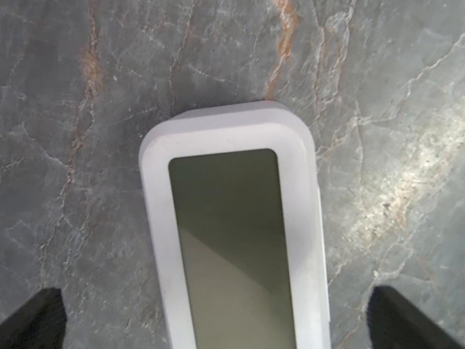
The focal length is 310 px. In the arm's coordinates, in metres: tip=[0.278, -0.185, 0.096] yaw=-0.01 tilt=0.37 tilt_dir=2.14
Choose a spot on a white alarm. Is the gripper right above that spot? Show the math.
White alarm: at (228, 162)
Spot straight below the gripper: (225, 249)
Gap right in the picture ≈ 0.001 m
Gap up in the picture ≈ 0.034 m
Picture right, in the arm's axes = (cos(yaw), sin(yaw)) = (cos(-0.01), sin(-0.01)) = (1.000, -0.010)
Picture up, in the arm's axes = (-sin(yaw), cos(yaw)) = (0.010, 1.000)
Move = gap right * picture right + gap up * picture up = 0.001 * (1.000, -0.010) + 0.034 * (0.010, 1.000) = (0.001, 0.034) m
Target = tip + move = (0.278, -0.185) + (0.001, 0.034) = (0.279, -0.151) m
Length of the move = sqrt(0.001^2 + 0.034^2) = 0.034 m
Lined up (within 0.02 m)? 0.034 >= 0.02, so no
